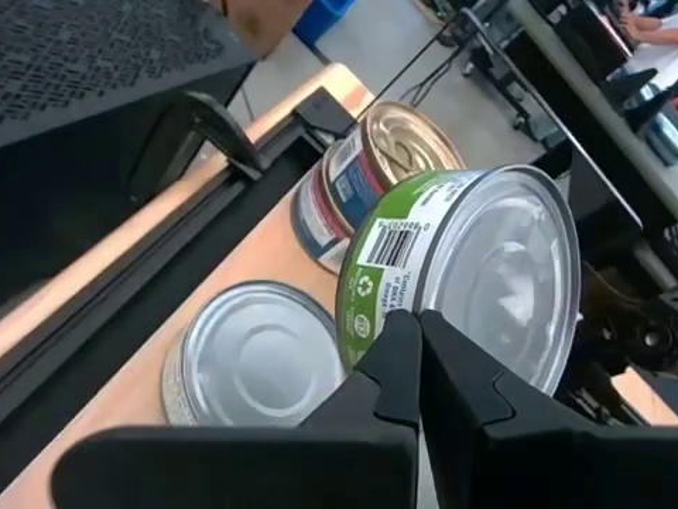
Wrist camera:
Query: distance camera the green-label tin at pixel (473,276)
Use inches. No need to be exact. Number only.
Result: 5
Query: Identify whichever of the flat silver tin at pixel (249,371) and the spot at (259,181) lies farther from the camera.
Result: spot at (259,181)
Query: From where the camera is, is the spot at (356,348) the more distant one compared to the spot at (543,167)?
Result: No.
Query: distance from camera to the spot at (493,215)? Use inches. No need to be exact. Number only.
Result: 5
